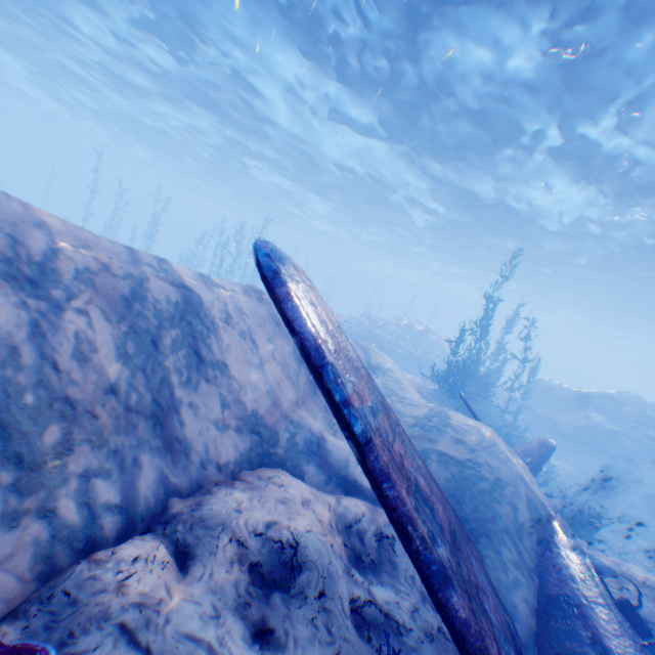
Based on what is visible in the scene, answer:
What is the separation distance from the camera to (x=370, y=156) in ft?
66.0

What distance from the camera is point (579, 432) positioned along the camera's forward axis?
18453 mm

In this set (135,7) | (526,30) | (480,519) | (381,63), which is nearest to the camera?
(480,519)

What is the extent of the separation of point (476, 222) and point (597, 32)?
1595cm

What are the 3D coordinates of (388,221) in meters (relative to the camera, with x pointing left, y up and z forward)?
(-5.94, 10.33, 31.94)

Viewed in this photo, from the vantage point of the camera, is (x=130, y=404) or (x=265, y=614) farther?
(x=130, y=404)

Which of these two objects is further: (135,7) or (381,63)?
(135,7)

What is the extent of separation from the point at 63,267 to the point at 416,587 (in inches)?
215

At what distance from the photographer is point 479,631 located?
9.26 ft

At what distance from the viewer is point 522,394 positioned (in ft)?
56.6

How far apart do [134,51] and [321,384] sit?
24.7 metres

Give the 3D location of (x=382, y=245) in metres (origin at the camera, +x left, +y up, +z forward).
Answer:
(-7.19, 10.83, 43.03)

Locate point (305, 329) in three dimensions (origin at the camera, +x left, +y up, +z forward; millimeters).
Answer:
(202, -14, 3004)

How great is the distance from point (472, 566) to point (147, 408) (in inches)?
172

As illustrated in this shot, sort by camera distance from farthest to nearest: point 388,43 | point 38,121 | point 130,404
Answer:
1. point 38,121
2. point 388,43
3. point 130,404

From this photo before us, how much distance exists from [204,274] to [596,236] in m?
23.3

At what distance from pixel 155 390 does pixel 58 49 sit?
1198 inches

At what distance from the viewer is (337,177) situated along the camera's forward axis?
25625mm

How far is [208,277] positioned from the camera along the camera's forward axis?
599 cm

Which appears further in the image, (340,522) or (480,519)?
(480,519)

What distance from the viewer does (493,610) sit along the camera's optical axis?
3.81m

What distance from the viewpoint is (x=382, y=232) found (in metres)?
36.9

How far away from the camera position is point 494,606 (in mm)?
3975
